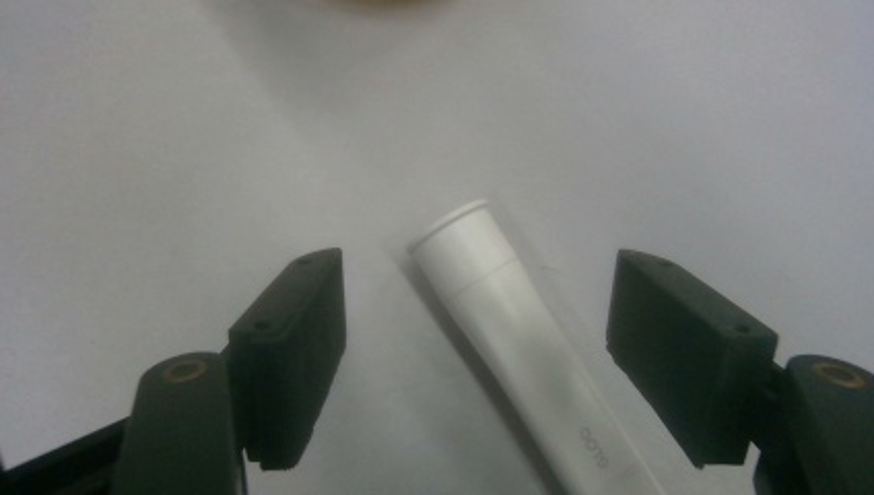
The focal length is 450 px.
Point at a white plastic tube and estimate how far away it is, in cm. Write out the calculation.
Position in the image: (462, 252)
Edges: (504, 385), (569, 345)
Size in pixels = √((569 - 504)² + (385 - 345)²) = 76 px
Actual size ≈ 2.0 cm
Depth = focal length · actual size / size in pixels = 450 · 2.0 / 76 = 11.8 cm
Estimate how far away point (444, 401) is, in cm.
13.4
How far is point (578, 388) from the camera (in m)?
0.109
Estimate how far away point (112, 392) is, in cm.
13.0
